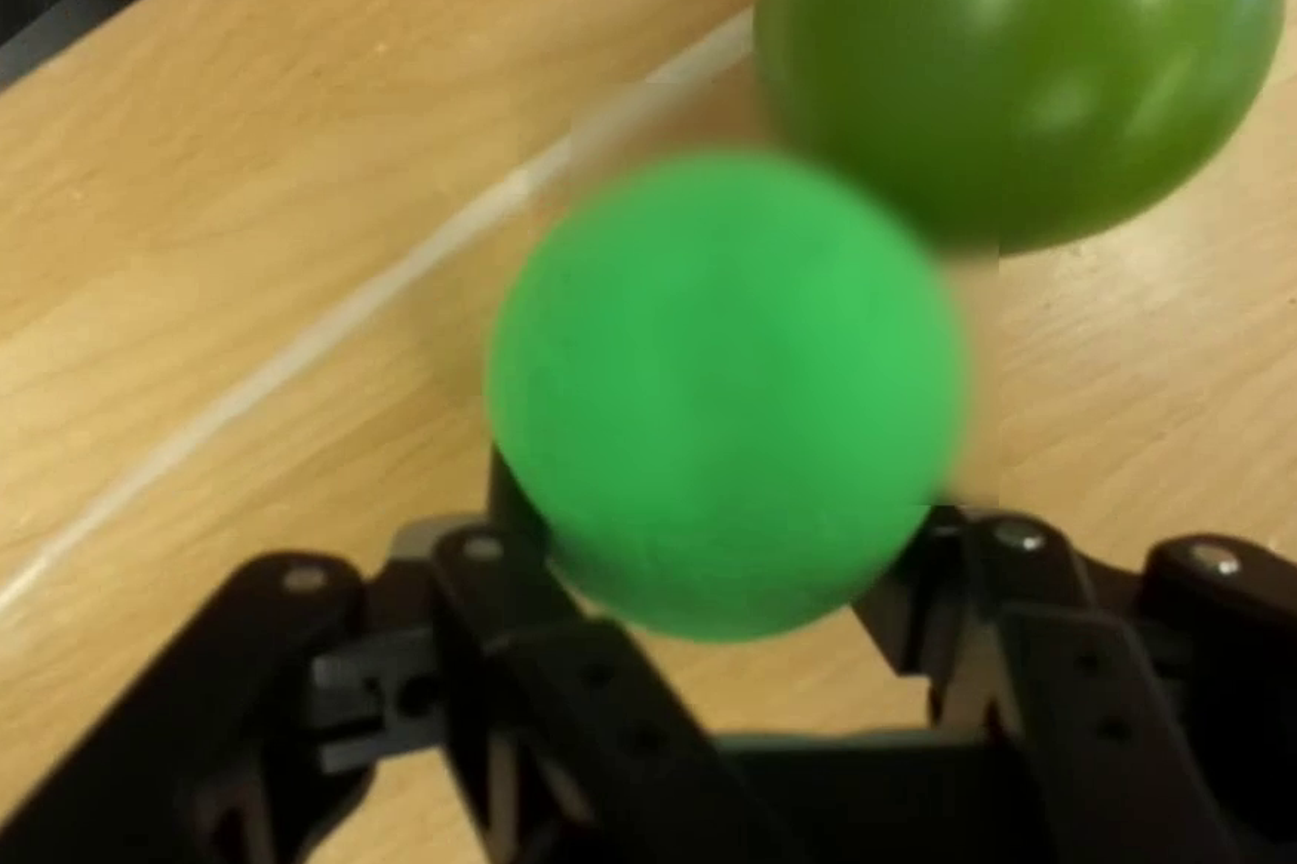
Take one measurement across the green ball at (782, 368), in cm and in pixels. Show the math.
True size: about 5.8 cm
Edge pixels: (522, 492), (945, 292)
Size in the image = sqrt((945 - 522)^2 + (492 - 292)^2) = 468 px
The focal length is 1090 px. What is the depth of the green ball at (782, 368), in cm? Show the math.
Distance from the camera = focal length * true size / size in the image = 1090 * 5.8 / 468 = 13.5 cm
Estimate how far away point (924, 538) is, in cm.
13.5
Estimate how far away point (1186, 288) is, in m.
0.198
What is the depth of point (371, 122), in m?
0.182
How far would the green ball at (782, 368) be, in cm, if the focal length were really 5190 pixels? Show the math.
Distance from the camera = focal length * true size / size in the image = 5190 * 5.8 / 468 = 64.3 cm
